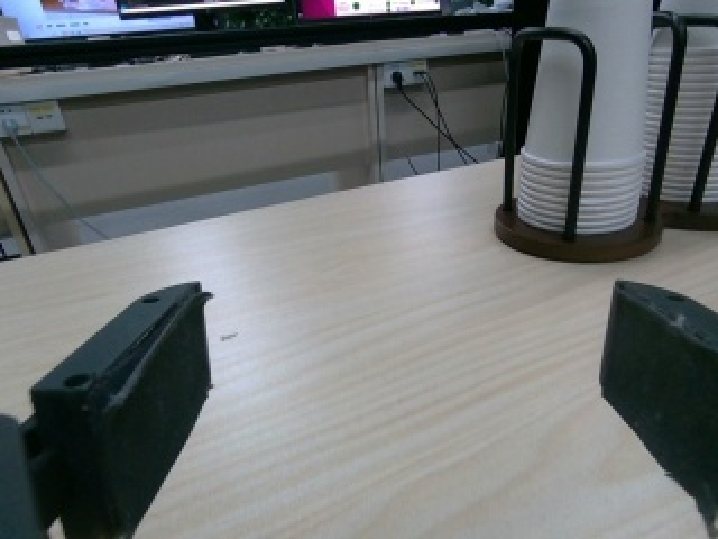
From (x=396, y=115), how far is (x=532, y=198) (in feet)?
4.934

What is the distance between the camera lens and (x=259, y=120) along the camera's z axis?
1.564 meters

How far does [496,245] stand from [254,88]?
1.378 metres

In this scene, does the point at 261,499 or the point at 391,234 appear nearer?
the point at 261,499

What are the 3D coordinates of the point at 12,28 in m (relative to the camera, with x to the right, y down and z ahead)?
(-0.910, -0.634, 1.285)

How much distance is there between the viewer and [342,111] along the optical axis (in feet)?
5.435

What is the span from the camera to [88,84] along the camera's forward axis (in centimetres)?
133.7

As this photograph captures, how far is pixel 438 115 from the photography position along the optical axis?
177.5 centimetres

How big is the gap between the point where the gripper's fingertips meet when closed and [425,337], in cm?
12.9

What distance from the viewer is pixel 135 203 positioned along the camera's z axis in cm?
151.9

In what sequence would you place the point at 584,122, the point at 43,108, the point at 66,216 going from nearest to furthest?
the point at 584,122
the point at 43,108
the point at 66,216

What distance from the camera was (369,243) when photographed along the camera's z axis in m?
0.348

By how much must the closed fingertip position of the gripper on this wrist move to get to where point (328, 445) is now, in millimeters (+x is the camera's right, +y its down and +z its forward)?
(-23, 58, 67)

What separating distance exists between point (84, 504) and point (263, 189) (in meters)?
1.668

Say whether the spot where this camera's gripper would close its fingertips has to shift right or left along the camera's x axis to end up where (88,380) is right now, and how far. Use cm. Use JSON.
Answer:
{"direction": "left", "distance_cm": 4.6}

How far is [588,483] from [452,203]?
283 millimetres

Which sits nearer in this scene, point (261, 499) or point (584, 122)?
point (261, 499)

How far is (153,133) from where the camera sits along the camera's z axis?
1.461 meters

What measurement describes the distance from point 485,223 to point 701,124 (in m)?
0.150

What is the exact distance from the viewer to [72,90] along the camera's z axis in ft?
4.363

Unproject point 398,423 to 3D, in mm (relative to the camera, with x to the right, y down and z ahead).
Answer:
(15, 59, 188)

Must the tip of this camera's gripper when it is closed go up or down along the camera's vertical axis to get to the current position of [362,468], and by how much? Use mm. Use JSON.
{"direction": "down", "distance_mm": 62}

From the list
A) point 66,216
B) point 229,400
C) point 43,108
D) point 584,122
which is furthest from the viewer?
point 66,216

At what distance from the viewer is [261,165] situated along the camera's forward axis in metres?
1.623

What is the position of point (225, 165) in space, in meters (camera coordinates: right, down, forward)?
(-0.431, -0.337, 1.579)

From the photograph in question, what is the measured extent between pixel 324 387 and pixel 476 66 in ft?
5.862

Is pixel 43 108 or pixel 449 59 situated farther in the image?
pixel 449 59
